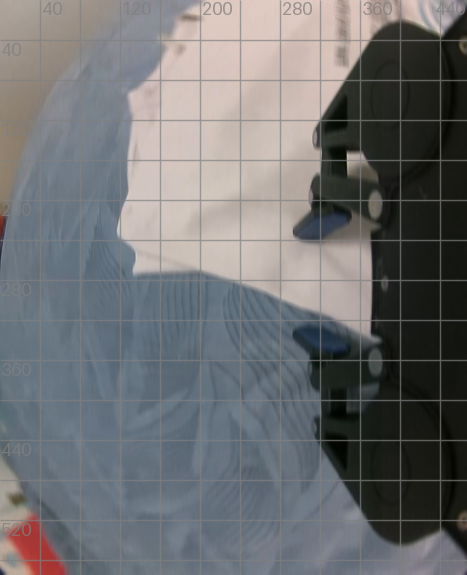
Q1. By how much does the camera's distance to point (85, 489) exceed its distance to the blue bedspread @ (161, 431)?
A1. 0.05 m

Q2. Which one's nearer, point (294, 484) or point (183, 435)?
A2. point (294, 484)

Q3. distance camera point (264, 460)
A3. 0.13 m

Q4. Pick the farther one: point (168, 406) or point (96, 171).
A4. point (96, 171)

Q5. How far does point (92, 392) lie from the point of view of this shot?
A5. 0.21 m

